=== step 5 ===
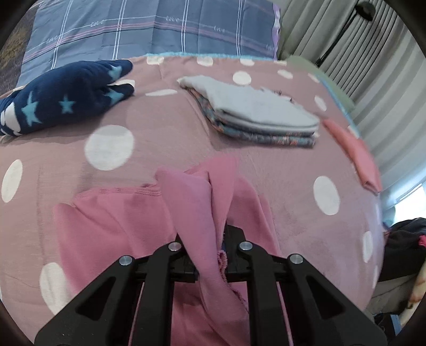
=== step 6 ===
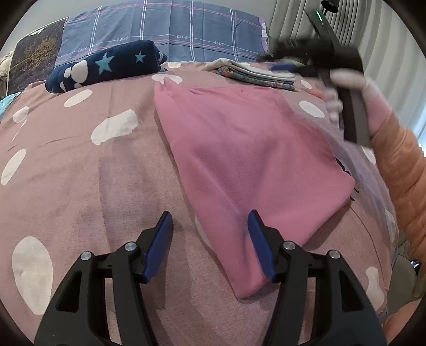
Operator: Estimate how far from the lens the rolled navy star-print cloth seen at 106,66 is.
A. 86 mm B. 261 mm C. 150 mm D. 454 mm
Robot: B. 261 mm
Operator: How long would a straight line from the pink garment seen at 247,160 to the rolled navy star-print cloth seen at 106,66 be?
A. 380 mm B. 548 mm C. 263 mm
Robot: A. 380 mm
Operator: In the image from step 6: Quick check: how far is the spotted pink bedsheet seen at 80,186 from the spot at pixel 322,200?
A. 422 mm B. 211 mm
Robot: B. 211 mm
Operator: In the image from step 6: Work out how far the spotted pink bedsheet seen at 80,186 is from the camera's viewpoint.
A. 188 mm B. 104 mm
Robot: B. 104 mm
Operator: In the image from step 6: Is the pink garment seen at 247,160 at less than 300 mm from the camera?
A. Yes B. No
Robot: A. Yes
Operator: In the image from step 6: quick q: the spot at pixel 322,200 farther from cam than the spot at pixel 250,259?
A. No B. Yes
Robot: B. Yes
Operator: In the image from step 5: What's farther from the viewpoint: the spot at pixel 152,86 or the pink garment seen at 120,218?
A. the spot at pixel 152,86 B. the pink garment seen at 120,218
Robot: A. the spot at pixel 152,86
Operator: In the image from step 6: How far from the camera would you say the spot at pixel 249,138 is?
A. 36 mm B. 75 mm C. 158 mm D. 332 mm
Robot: C. 158 mm
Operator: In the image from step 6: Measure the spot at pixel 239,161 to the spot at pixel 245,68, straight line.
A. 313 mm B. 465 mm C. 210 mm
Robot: A. 313 mm
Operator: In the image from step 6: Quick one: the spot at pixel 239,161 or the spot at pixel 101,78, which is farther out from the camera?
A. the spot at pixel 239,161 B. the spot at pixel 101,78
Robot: B. the spot at pixel 101,78
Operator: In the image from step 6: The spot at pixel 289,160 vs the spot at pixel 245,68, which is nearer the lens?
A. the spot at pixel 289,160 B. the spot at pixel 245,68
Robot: A. the spot at pixel 289,160
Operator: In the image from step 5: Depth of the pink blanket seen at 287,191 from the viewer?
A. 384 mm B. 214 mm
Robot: B. 214 mm
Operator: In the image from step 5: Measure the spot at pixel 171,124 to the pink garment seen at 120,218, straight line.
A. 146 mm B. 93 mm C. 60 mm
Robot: A. 146 mm
